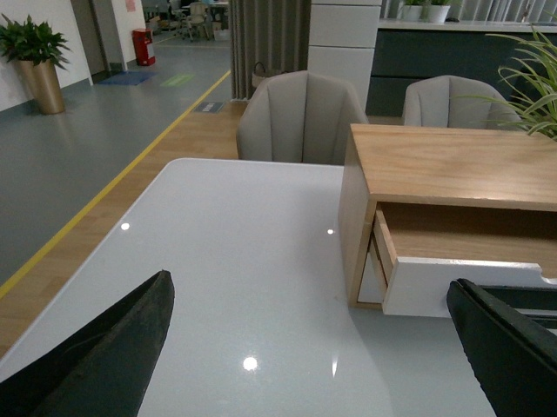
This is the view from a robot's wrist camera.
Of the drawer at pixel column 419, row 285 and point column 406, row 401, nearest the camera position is the drawer at pixel column 419, row 285.
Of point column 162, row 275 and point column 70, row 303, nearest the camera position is point column 162, row 275.
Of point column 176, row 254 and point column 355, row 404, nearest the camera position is point column 355, row 404.
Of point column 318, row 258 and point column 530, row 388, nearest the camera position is point column 530, row 388.
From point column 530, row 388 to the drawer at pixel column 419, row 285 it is 29.6 centimeters.
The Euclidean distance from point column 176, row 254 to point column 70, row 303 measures 18.5 centimeters.
